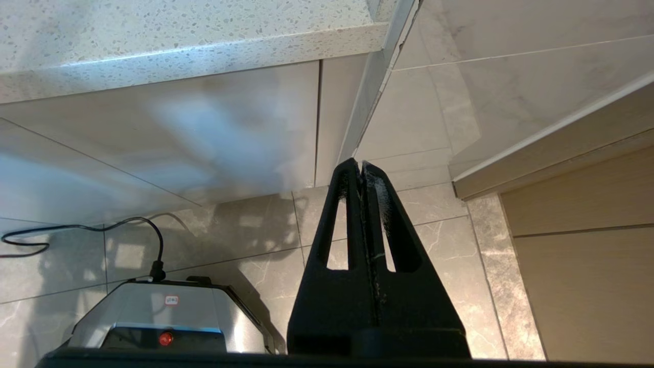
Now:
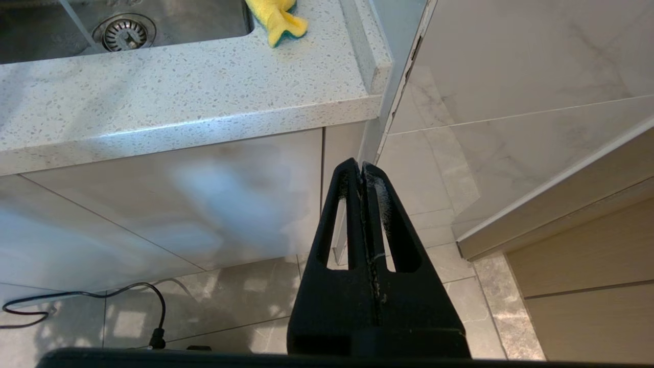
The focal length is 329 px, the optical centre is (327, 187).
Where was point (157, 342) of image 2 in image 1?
[157, 273]
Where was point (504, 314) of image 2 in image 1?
[492, 251]
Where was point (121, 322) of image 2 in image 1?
[121, 253]
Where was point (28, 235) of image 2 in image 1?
[9, 172]
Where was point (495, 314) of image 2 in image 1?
[484, 250]
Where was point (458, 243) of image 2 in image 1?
[453, 183]
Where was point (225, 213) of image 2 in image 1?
[216, 151]
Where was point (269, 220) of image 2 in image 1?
[262, 158]
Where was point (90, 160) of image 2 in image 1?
[55, 94]
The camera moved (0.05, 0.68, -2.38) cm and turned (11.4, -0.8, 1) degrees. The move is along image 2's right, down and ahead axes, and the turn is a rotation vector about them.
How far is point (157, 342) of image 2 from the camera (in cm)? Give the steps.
Match in image 1: (157, 273)
Lens distortion: small
Without the rotation = (157, 273) rotated by (-11.4, 0.8, -1) degrees = (152, 350)
Parallax in y = 350 − 342 = 8 px, too small to triangulate
Estimated depth ≈ 85.5 cm
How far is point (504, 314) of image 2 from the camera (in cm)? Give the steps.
Match in image 1: (492, 251)
Lens distortion: small
Without the rotation = (492, 251) rotated by (-11.4, 0.8, -1) degrees = (510, 320)
Parallax in x = 510 − 504 = 6 px, too small to triangulate
Estimated depth ≈ 94.5 cm
